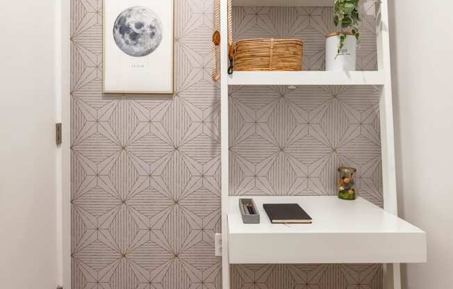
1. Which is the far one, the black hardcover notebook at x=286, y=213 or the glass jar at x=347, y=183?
glass jar
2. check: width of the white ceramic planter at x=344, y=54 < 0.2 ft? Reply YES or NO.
NO
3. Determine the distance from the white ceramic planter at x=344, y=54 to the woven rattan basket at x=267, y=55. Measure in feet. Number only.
1.0
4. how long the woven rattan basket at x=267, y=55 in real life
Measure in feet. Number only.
0.9
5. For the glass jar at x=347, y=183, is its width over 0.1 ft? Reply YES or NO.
YES
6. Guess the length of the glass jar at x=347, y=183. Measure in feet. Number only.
0.4
